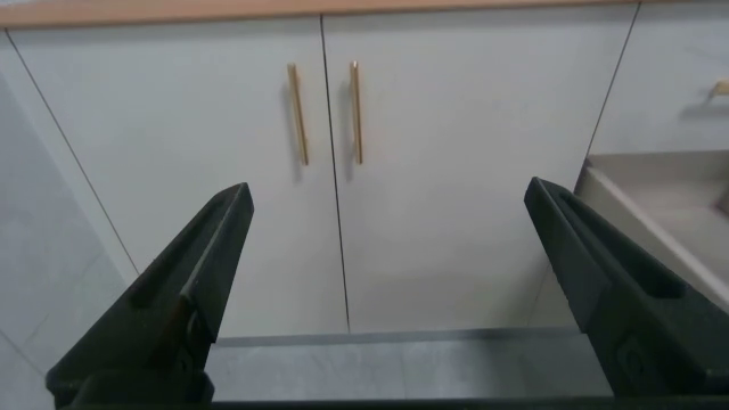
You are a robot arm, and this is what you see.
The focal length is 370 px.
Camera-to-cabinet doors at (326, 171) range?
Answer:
about 59.4 cm
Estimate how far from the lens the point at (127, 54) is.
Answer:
about 48.7 cm
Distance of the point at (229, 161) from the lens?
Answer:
about 58.0 cm
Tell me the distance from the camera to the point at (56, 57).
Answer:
about 49.2 cm
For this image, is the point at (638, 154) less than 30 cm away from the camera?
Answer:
no
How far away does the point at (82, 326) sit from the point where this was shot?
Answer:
about 63.8 cm
